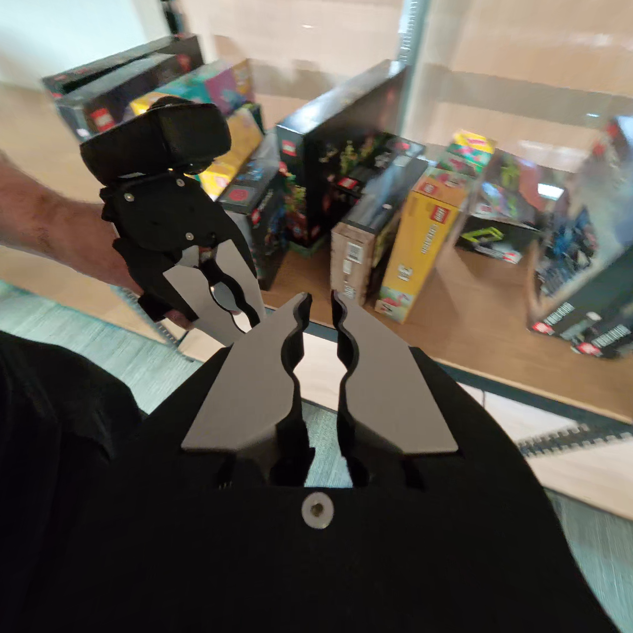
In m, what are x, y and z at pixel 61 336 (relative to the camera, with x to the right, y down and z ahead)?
(-1.181, 0.095, 1.297)

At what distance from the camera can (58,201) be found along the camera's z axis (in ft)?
0.685

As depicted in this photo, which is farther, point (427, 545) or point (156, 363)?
point (156, 363)

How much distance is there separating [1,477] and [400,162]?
62.2 cm

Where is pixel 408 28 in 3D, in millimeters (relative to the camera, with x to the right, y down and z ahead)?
(208, -648, 628)

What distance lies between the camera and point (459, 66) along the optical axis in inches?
26.69

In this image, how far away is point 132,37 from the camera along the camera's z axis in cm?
85.1

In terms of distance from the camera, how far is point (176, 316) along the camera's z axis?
8.67 inches

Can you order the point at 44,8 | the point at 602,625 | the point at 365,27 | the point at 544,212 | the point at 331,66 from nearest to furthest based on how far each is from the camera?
the point at 602,625, the point at 544,212, the point at 365,27, the point at 331,66, the point at 44,8

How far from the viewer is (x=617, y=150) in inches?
17.08

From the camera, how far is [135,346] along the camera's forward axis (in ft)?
4.151

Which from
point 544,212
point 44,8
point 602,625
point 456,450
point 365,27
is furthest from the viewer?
point 44,8

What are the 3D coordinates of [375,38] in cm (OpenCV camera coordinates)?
(14.0, -65.9, 66.2)

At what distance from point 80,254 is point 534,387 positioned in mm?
635

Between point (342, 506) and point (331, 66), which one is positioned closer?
point (342, 506)

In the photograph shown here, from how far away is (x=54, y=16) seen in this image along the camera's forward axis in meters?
0.896

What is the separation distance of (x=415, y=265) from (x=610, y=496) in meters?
1.098

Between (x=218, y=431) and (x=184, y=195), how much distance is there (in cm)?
20.6

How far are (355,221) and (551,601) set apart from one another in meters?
0.425

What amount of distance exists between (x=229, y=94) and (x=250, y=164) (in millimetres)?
218

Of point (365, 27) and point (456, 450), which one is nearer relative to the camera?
point (456, 450)

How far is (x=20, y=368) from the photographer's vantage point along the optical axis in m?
0.223

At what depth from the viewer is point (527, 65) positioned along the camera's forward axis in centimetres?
63.2
